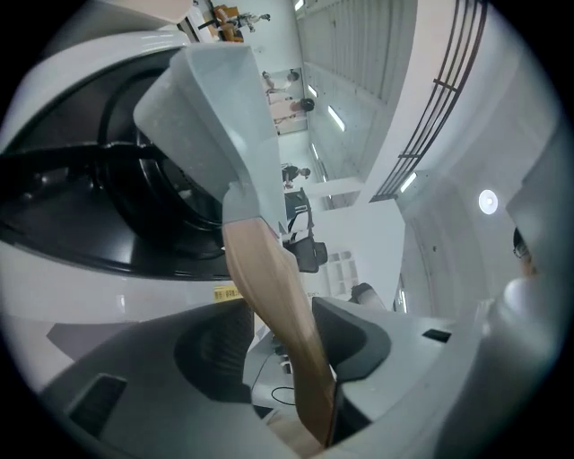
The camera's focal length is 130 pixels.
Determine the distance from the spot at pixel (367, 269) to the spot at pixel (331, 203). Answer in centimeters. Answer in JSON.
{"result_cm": 313.1}
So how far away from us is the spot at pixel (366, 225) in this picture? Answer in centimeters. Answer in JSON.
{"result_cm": 320.6}
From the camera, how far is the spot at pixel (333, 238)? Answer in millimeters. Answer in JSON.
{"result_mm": 3191}
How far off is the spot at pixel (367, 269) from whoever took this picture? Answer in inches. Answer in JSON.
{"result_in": 111.8}
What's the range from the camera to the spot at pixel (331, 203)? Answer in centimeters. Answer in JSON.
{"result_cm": 524.5}
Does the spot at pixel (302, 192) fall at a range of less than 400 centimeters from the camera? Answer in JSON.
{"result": true}
